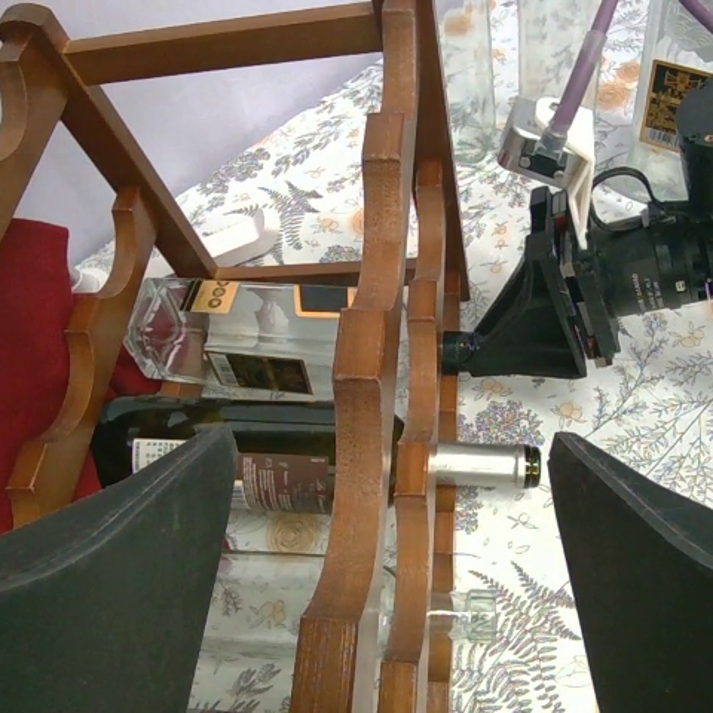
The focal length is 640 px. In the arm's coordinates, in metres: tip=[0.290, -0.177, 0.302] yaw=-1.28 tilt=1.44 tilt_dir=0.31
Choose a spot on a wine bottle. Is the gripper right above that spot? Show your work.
Wine bottle: pixel (284, 430)
Spot straight below the gripper: (480, 645)
Offset right in the picture: about -0.113 m
Offset up in the picture: about 0.121 m
Picture right, in the arm's axes = (cos(yaw), sin(yaw)) = (cos(-1.28), sin(-1.28)) = (0.287, -0.958)
Picture up, in the arm's axes = (-sin(yaw), cos(yaw)) = (0.958, 0.287)
Move = offset right * picture right + offset up * picture up = -0.113 * (0.287, -0.958) + 0.121 * (0.958, 0.287) = (0.083, 0.143) m
Goal = tip + move = (0.290, -0.177) + (0.083, 0.143) = (0.373, -0.034) m
Distance to move = sqrt(0.083^2 + 0.143^2) = 0.165 m
Lined up (within 0.02 m)? 0.165 >= 0.02, so no
